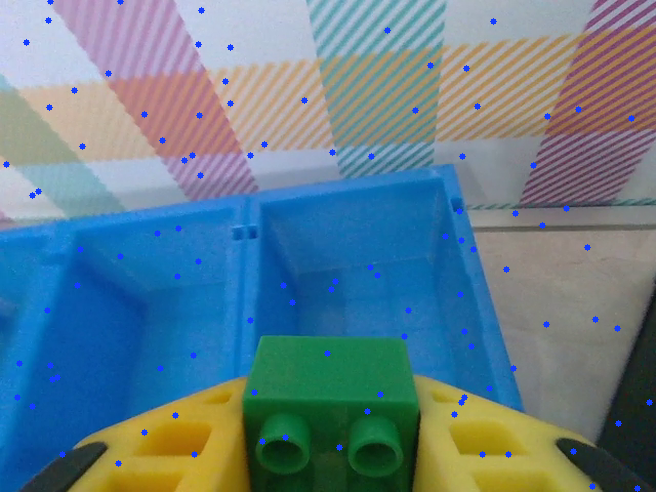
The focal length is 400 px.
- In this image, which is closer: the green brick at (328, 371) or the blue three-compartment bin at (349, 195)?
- the green brick
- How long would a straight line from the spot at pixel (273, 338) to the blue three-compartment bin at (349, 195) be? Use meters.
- 0.220 metres
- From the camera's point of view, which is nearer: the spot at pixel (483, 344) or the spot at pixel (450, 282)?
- the spot at pixel (483, 344)
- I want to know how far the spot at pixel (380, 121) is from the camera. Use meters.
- 0.335 metres
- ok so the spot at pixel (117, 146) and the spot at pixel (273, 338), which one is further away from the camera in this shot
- the spot at pixel (117, 146)
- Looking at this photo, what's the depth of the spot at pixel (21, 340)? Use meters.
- 0.274 metres
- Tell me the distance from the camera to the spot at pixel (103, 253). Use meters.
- 0.353 metres
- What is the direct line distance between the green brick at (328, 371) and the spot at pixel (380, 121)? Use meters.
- 0.292 metres
